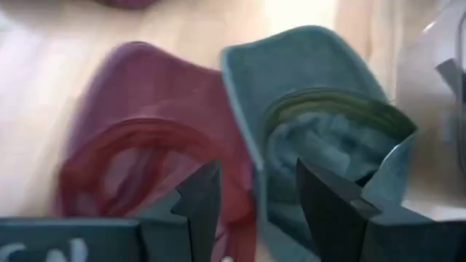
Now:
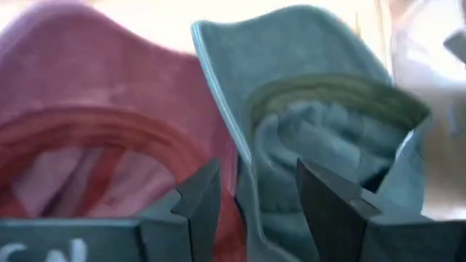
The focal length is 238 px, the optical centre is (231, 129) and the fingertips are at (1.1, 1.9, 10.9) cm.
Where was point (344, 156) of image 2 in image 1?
[342, 159]
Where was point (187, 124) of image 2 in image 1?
[214, 131]
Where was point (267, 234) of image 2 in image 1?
[273, 221]
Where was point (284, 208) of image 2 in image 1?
[289, 200]
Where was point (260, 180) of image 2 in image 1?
[270, 178]
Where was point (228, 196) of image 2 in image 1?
[244, 189]
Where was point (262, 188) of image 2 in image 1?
[271, 183]
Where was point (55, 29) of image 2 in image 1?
[129, 62]
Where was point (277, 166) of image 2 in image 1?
[285, 167]
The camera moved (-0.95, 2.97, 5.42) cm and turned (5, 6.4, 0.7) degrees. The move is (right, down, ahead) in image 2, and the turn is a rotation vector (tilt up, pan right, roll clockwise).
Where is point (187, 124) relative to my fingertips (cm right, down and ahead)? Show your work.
In image 1: (214, 131)
Lens distortion: small
Without the rotation = (214, 131) rotated by (-5, -6.4, -0.7) degrees = (187, 152)
Parallax in y = 152 - 124 = 28 px
Pixels from centre = 152 - 129 = 23 px
Depth = (focal length * move down - pixels from centre * move ahead) / parallax = (238 * 2.97 - 23 * 5.42) / 28 = (706.86 - 124.66) / 28 = 582.2 / 28 = 20.8 cm
Right of the camera = (x - centre x) * depth / focal length = (187 - 231) * 20.8 / 238 = -3.8 cm
Down from the camera = (y - centre y) * depth / focal length = (124 - 129) * 20.8 / 238 = -0.4 cm
Offset = (right, down, depth) - fingertips = (-3.8, -0.4, 20.8) - (1.1, 1.9, 10.9) = (-4.9, -2.3, 9.9) cm
Between the fingers? no
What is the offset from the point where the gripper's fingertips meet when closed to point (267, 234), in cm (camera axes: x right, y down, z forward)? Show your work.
In image 1: (273, 221)
Lens distortion: small
Without the rotation = (273, 221) rotated by (-5, -6.4, -0.7) degrees = (248, 244)
Parallax in x = 248 - 267 = -19 px
Pixels from centre = 248 - 231 = 17 px
Depth = (focal length * move right - pixels from centre * move ahead) / parallax = (238 * (-0.95) - 17 * 5.42) / (-19) = (-226.1 - 92.14) / (-19) = -318.24 / (-19) = 16.7 cm
Right of the camera = (x - centre x) * depth / focal length = (267 - 231) * 16.7 / 238 = 2.5 cm
Down from the camera = (y - centre y) * depth / focal length = (234 - 129) * 16.7 / 238 = 7.4 cm
Offset = (right, down, depth) - fingertips = (2.5, 7.4, 16.7) - (1.1, 1.9, 10.9) = (1.4, 5.5, 5.8) cm
Between the fingers? no
